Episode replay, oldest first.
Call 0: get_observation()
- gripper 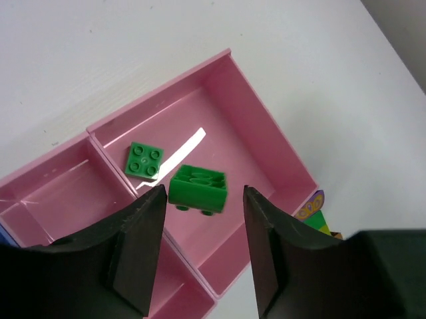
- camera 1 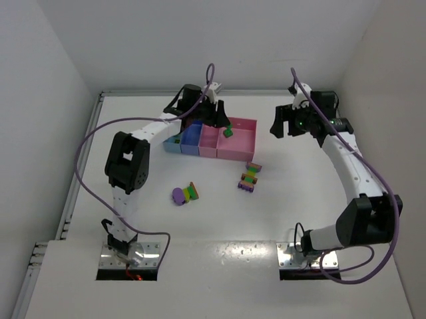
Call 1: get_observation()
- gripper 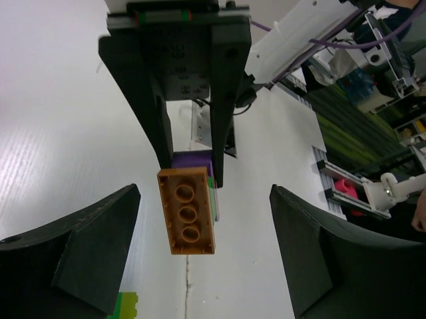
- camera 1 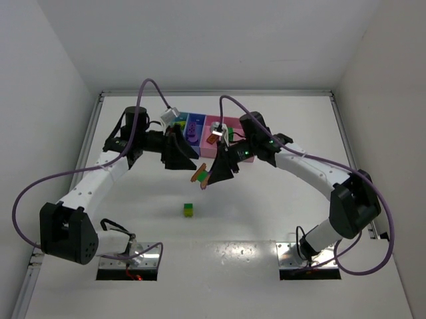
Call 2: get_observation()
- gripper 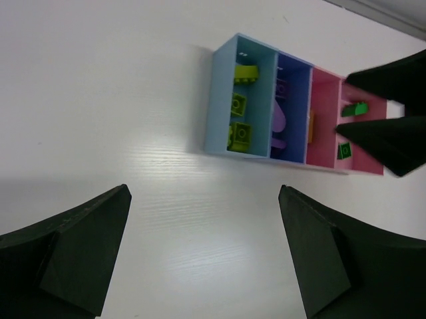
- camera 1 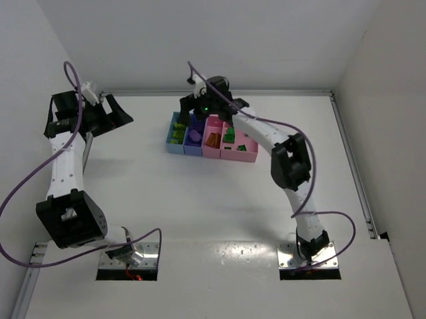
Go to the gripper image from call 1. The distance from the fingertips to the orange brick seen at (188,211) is 38 mm.
